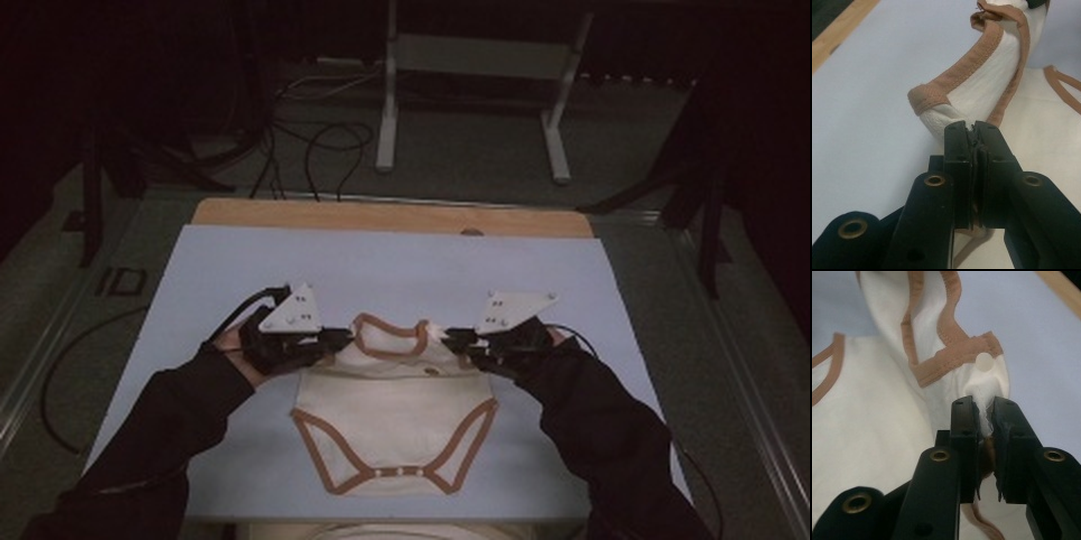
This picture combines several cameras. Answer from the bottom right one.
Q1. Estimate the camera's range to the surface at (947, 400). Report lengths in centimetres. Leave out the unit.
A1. 12.6

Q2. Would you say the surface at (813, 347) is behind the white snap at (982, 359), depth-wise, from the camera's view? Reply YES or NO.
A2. YES.

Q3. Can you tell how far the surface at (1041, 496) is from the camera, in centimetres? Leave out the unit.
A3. 6.8

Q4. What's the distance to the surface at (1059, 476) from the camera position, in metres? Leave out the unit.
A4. 0.061

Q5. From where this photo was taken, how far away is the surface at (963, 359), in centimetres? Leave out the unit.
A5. 11.7

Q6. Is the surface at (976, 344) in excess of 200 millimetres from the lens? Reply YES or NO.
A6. NO.

